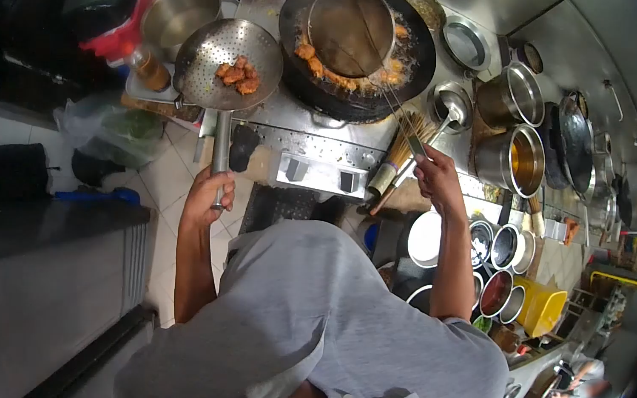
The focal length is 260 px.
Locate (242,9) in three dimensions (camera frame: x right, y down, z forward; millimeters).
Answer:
(-235, -632, 677)

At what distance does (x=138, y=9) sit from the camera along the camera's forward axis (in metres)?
0.58

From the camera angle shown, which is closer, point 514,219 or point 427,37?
point 427,37

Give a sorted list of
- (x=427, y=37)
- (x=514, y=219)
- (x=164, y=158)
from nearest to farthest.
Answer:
(x=427, y=37), (x=514, y=219), (x=164, y=158)

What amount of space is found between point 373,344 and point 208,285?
0.35 meters

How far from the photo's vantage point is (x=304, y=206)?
4.577ft

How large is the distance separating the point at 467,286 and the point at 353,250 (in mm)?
238

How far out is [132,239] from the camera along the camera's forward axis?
1001 mm

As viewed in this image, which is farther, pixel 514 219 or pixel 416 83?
pixel 514 219

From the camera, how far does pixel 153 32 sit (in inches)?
23.30

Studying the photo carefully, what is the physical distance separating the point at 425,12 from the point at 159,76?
37.19 inches

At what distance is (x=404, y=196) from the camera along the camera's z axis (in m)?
0.74

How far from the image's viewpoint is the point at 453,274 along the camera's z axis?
408 millimetres

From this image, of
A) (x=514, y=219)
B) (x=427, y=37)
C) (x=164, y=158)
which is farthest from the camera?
(x=164, y=158)

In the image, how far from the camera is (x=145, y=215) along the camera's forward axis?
117.2cm

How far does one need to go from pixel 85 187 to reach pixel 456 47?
2026 millimetres

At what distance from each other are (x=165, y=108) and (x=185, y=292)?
60.3 centimetres

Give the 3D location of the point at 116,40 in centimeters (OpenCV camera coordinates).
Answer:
(-69.6, -55.9, 58.3)

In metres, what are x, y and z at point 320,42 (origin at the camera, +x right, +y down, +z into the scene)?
(0.016, -0.413, 0.604)

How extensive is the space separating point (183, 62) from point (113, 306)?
1.18 metres

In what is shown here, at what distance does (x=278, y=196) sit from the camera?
137.4cm

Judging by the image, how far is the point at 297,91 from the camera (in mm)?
728

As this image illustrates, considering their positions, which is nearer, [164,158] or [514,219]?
[514,219]
